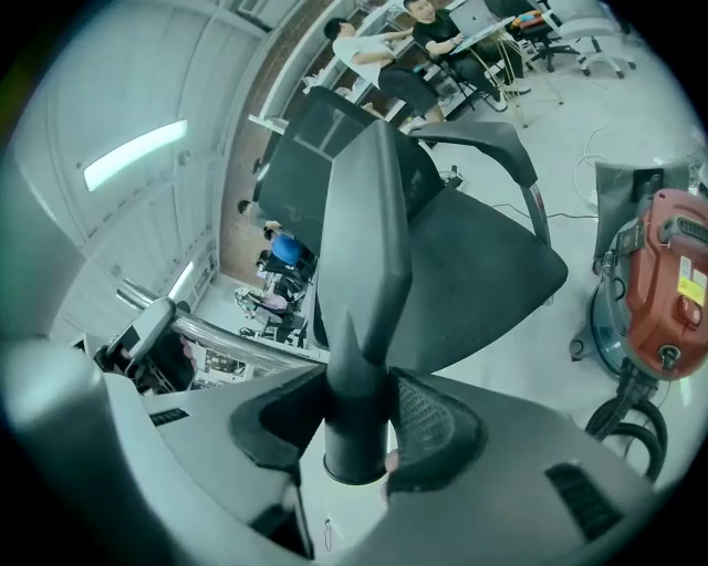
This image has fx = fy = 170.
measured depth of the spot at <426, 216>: 0.51 m
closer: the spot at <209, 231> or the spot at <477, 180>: the spot at <477, 180>
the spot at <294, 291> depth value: 3.94 m
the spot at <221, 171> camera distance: 2.20 m
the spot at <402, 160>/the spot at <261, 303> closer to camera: the spot at <402, 160>
